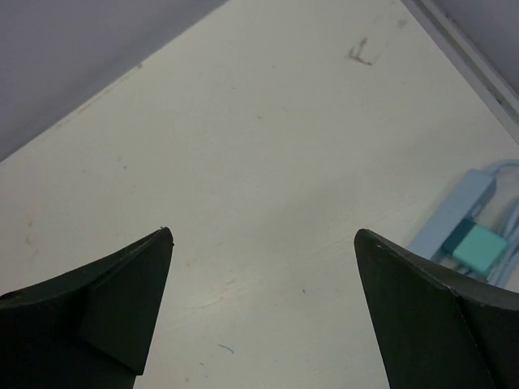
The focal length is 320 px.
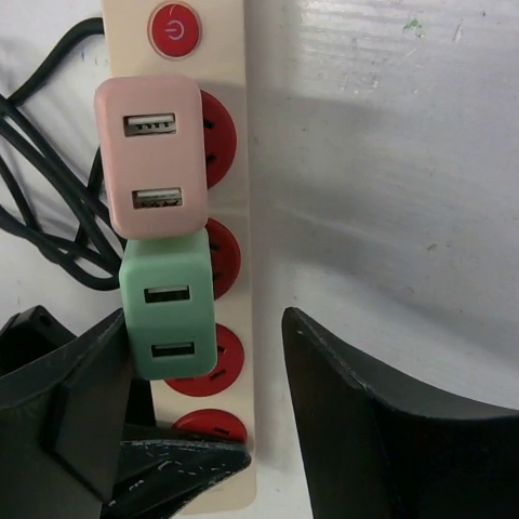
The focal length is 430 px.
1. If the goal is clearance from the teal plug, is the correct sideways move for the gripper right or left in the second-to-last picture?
Left
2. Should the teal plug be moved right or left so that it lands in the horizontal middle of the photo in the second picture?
Right
